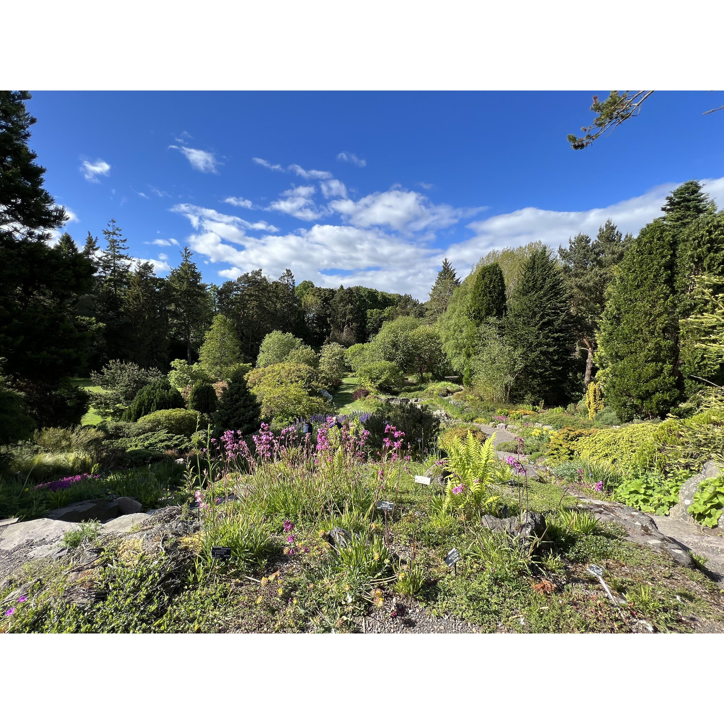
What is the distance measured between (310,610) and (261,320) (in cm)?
2490

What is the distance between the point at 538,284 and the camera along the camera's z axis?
11.3 metres

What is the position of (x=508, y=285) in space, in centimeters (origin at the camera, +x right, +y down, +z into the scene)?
(819, -431, 1655)

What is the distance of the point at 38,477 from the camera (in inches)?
163

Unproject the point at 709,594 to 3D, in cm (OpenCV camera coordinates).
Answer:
(213, 143, 181)

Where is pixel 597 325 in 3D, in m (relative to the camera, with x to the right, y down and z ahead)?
(9.21, -1.43, 11.52)

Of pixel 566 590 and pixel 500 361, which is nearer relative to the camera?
pixel 566 590

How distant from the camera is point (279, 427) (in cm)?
734

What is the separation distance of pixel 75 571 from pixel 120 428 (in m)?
6.47

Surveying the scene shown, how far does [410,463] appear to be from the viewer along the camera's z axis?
15.5ft

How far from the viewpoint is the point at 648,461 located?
4.14m

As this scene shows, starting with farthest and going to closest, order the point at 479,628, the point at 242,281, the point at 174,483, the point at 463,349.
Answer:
the point at 242,281
the point at 463,349
the point at 174,483
the point at 479,628

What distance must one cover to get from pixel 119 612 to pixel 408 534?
1757 mm

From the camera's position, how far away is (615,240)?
630 inches

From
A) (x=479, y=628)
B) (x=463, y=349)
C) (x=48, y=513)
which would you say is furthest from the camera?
(x=463, y=349)

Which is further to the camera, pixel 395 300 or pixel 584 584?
pixel 395 300

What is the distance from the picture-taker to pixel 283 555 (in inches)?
78.8

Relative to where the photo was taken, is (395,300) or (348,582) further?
(395,300)

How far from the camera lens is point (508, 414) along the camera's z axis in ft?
33.3

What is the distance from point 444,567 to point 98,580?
1.99 meters

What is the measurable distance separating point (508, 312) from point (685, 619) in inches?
475

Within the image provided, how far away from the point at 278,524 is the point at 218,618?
798mm

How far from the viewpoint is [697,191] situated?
827 cm
